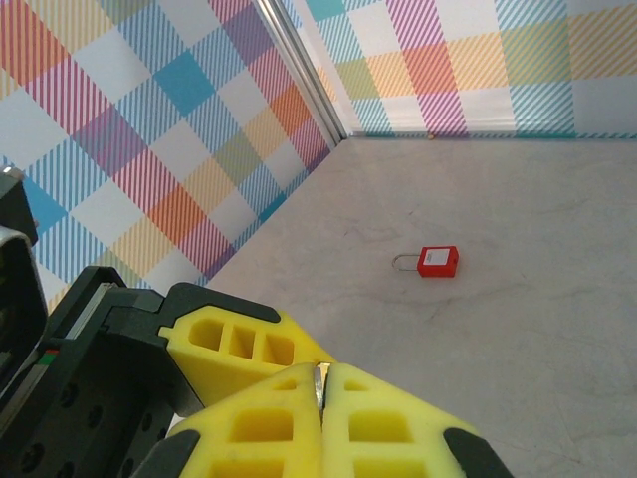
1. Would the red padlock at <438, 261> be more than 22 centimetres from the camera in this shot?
yes
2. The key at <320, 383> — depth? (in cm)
The range from the camera to the key at <320, 383> is 8.0 centimetres.
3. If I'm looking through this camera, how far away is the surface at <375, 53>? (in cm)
The surface at <375, 53> has a depth from the camera of 73.2 centimetres.
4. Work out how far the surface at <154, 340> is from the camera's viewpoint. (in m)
The camera is separated from the surface at <154, 340> by 0.120 metres.
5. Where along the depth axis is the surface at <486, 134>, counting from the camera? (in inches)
From where the picture was taken, the surface at <486, 134> is about 27.6 inches away.
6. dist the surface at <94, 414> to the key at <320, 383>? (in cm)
The key at <320, 383> lies at a distance from the surface at <94, 414> of about 8.5 centimetres.
